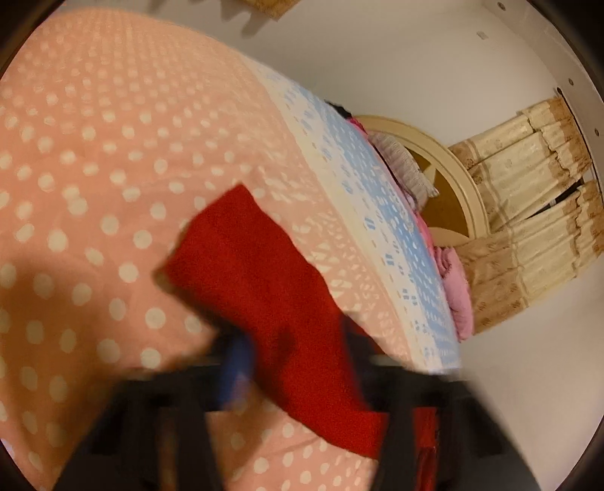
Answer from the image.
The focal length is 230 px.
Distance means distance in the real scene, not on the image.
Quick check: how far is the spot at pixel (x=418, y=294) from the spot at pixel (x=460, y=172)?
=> Roughly 150.4 centimeters
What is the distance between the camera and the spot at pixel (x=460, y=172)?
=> Roughly 130.6 centimeters
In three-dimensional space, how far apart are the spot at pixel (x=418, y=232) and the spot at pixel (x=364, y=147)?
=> Roughly 48.5 centimeters
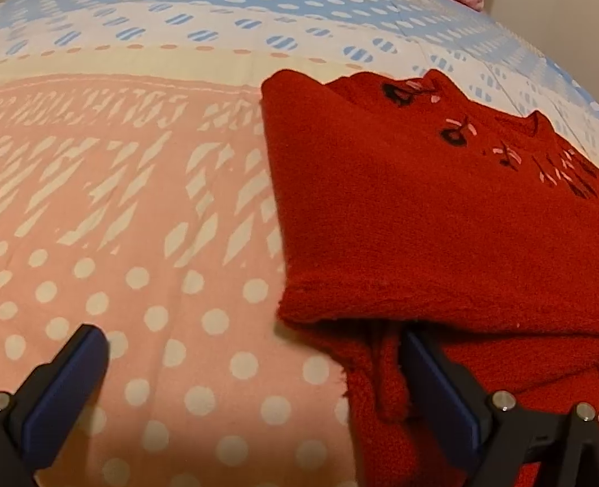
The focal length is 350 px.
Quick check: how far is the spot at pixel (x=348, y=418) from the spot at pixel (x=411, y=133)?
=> Roughly 17.0 centimeters
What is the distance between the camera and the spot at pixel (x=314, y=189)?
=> Roughly 14.0 centimeters
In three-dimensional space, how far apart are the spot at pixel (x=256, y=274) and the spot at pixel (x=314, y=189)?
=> Roughly 4.1 centimeters
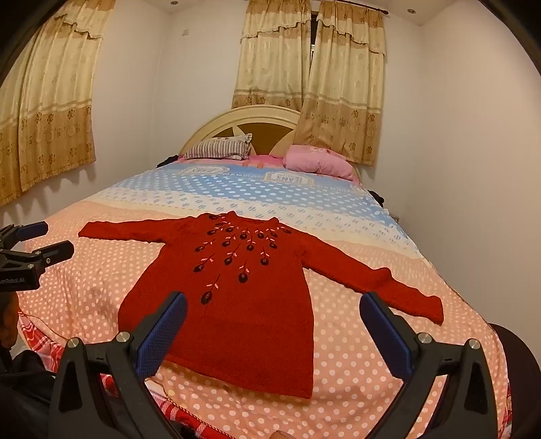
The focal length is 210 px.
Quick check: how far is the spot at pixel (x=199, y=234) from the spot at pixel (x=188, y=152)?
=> Roughly 156.9 centimeters
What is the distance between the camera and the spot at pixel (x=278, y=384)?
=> Roughly 23.4 centimeters
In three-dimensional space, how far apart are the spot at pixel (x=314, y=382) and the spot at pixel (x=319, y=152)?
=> Roughly 178.6 centimeters
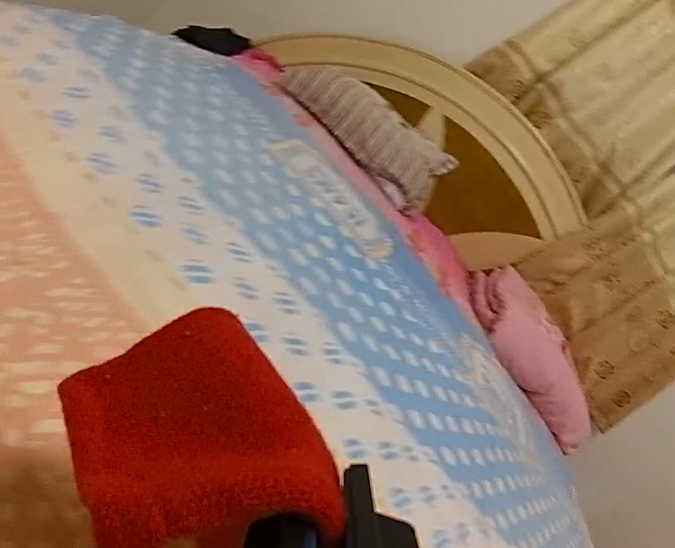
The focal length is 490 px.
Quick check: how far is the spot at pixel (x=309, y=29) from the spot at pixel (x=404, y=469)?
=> Roughly 174.3 centimeters
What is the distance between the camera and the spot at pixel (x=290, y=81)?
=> Roughly 144.6 centimeters
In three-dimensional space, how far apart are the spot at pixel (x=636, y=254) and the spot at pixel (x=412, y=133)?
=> Roughly 95.3 centimeters
